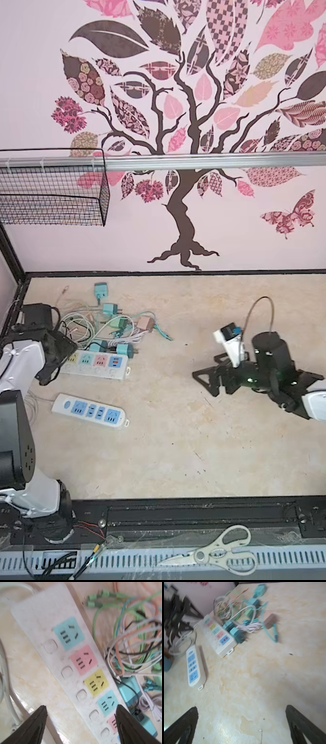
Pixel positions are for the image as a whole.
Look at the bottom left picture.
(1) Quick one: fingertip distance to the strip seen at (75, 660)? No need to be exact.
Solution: The fingertips are 7 centimetres from the strip seen at (75, 660).
